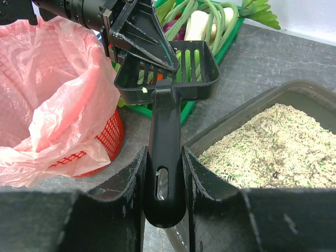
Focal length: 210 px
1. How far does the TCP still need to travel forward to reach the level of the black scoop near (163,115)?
2.6 centimeters or so.
